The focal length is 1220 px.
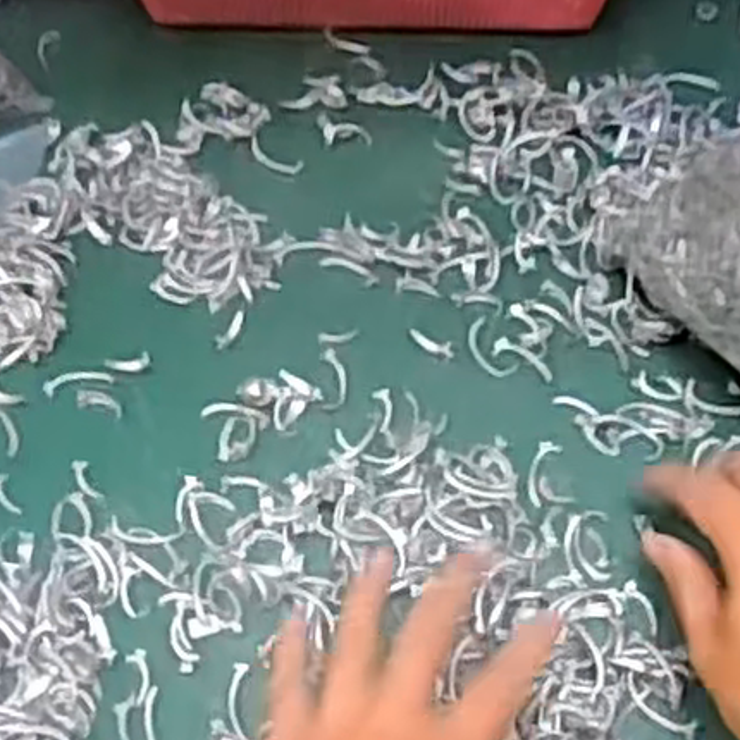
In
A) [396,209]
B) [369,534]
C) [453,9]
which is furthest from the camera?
[453,9]

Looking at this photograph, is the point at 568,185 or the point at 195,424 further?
the point at 568,185

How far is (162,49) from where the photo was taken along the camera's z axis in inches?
25.80

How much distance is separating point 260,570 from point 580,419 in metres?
0.15

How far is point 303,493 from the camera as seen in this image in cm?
48.8

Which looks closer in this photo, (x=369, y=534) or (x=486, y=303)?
(x=369, y=534)

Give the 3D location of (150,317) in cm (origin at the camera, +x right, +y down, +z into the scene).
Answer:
(-9.8, -2.4, 54.3)

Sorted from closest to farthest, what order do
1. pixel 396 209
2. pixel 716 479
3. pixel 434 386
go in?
1. pixel 716 479
2. pixel 434 386
3. pixel 396 209

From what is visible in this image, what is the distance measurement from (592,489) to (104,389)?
8.24 inches

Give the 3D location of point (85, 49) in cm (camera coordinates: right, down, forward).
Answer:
(-15.4, -17.4, 65.2)

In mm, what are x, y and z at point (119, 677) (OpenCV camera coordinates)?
(-92, 112, 446)

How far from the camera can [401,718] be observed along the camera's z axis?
0.36 metres

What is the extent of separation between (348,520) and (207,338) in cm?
11.6

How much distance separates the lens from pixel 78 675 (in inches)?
17.52

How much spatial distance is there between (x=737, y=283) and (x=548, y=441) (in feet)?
0.33

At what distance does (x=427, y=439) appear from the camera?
505 millimetres

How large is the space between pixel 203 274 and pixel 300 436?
0.10 metres

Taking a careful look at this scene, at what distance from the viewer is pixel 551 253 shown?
1.849 ft

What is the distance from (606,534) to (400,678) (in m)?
0.14

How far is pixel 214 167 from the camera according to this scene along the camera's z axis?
597mm

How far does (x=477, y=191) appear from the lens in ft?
1.92

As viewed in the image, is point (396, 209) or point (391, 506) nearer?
point (391, 506)

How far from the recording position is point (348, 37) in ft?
2.17
